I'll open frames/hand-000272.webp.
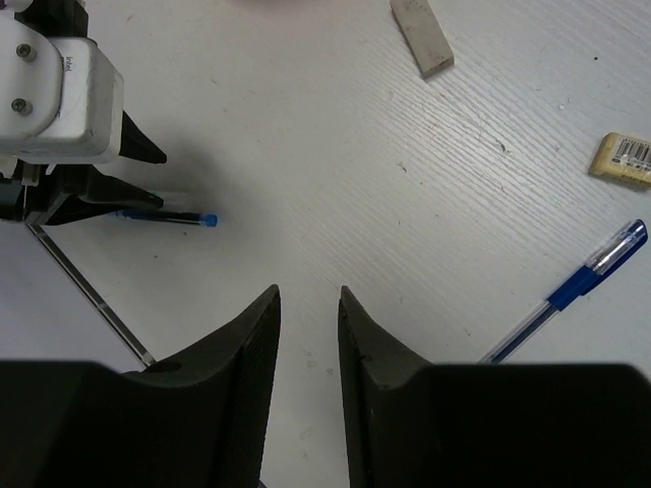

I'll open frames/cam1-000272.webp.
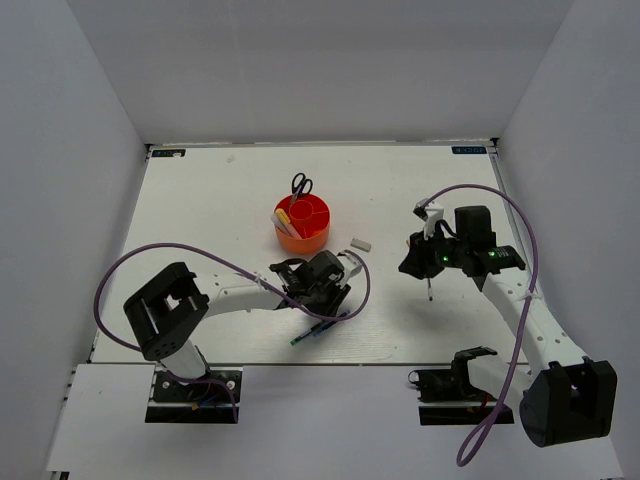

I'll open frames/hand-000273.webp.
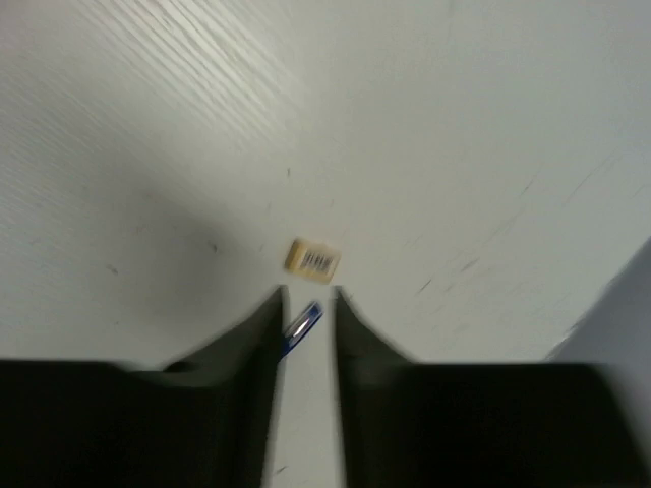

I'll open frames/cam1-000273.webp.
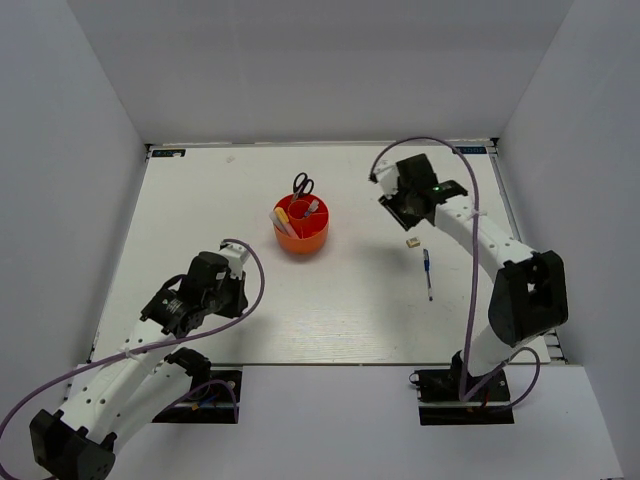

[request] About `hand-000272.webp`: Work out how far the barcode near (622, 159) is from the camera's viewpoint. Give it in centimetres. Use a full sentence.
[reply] Relative to the camera, the barcode near (622, 159) sits at a depth of 21.5 centimetres.
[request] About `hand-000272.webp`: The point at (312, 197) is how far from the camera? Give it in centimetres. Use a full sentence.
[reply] Along the camera's viewing axis, the point at (312, 197) is 28.5 centimetres out.
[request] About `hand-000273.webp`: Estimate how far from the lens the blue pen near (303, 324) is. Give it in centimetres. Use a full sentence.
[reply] The image puts the blue pen near (303, 324) at a depth of 29.3 centimetres.
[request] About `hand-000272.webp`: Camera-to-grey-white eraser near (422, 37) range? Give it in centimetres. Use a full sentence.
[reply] The estimated depth of the grey-white eraser near (422, 37) from the camera is 24.8 centimetres.
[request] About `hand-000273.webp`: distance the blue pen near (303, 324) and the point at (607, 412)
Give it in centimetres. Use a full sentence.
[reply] Taking depth into account, the blue pen near (303, 324) and the point at (607, 412) are 26.8 centimetres apart.
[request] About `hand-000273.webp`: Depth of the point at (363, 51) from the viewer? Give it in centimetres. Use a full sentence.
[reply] The distance between the lens and the point at (363, 51) is 24.3 centimetres.
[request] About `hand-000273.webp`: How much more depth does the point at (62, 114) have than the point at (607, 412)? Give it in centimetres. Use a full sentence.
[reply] Along the optical axis, the point at (62, 114) lies beyond the point at (607, 412) by 17.6 centimetres.
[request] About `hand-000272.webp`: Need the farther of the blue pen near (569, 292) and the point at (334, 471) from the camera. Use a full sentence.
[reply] Checking the blue pen near (569, 292) against the point at (334, 471), the farther from the camera turns out to be the point at (334, 471).
